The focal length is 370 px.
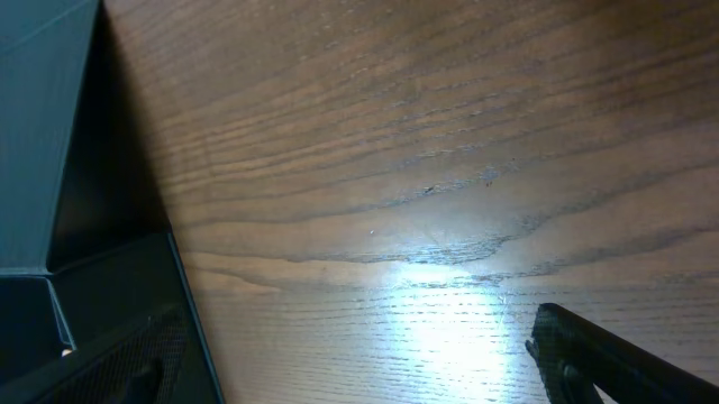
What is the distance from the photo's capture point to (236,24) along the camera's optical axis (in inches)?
8.07

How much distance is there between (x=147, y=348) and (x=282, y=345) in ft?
0.614

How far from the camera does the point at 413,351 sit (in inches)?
8.29

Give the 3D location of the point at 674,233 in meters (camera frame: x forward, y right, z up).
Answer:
(0.145, 0.128, -0.013)

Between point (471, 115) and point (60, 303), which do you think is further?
point (60, 303)

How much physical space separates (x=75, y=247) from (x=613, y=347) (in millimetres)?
265

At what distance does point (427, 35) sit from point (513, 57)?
0.039 m

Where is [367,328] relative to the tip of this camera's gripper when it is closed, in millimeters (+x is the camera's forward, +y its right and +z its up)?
(125, 7, -42)

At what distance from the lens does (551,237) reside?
0.539 ft

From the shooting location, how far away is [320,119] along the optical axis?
0.198m

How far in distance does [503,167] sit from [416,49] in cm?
6.8

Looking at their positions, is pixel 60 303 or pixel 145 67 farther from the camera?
pixel 145 67

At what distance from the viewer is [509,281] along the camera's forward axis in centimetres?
17.7

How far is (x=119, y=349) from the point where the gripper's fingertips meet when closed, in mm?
52

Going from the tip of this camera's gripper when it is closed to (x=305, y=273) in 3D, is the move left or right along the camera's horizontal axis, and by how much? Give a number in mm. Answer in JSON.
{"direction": "left", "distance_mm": 32}

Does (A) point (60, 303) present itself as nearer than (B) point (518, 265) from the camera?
No

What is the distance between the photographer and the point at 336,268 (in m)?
0.219

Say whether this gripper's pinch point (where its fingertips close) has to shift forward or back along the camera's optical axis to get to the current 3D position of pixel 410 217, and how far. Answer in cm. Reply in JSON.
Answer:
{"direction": "forward", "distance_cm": 9.6}

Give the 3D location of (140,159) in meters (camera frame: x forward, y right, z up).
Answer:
(0.267, -0.159, 0.030)

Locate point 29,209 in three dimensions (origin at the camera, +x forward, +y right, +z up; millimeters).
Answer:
(225, -204, -5)

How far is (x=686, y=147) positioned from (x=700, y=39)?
38mm

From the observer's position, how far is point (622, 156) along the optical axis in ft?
0.477

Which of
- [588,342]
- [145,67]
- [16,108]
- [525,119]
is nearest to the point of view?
[588,342]

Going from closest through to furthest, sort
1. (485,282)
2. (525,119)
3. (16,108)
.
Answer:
(525,119) < (485,282) < (16,108)

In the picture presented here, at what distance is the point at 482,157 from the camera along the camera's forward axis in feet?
0.552

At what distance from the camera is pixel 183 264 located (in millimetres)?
276

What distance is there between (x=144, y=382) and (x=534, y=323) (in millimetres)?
167
